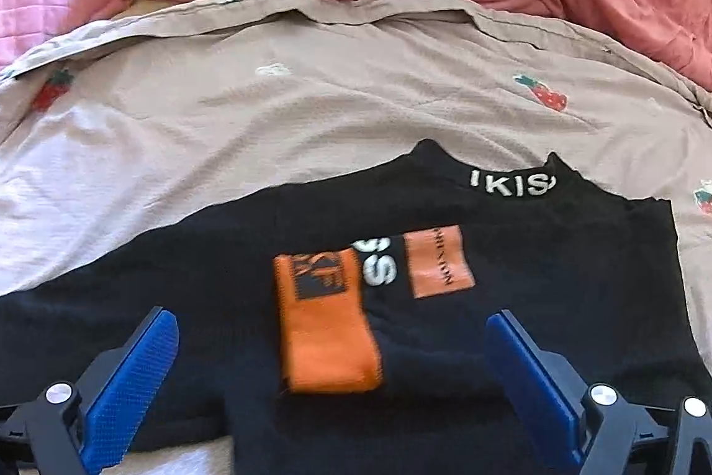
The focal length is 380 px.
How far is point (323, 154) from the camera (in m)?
0.313
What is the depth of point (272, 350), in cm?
20.3
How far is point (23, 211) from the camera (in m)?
0.253
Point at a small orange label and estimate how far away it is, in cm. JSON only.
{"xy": [436, 257], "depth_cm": 24.4}
